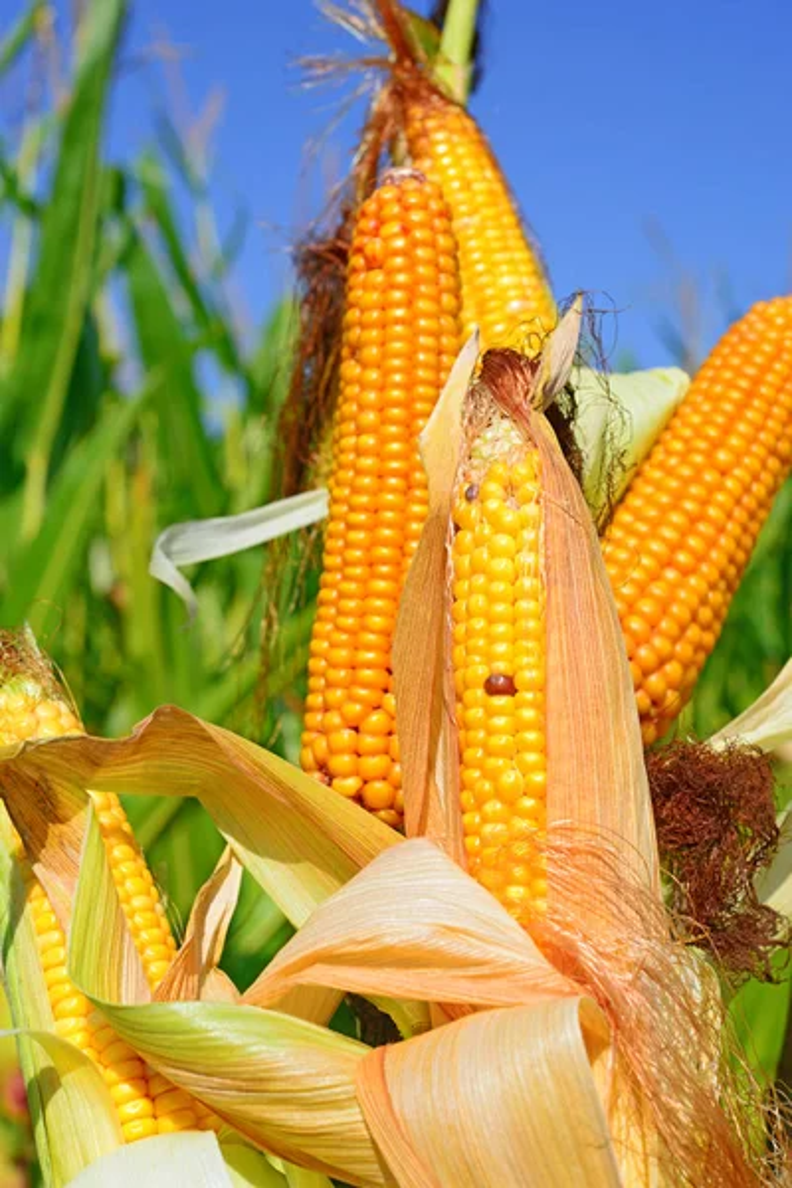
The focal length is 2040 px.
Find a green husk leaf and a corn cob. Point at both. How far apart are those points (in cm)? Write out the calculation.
Green husk leaf: pixel (228, 537), depth ≈ 65.7 cm
Corn cob: pixel (379, 480), depth ≈ 55.9 cm
Offset in the image plane ≈ 5.1 cm
Depth offset = 65.7 − 55.9 = 9.8 cm
Distance = √(offset in the image plane² + depth offset²) = √(5.1² + 9.8²) = 11.0 cm
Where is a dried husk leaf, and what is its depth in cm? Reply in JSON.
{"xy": [432, 632], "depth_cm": 47.8}
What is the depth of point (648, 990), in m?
0.452
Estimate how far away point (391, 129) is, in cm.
71.0
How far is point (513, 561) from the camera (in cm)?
47.2
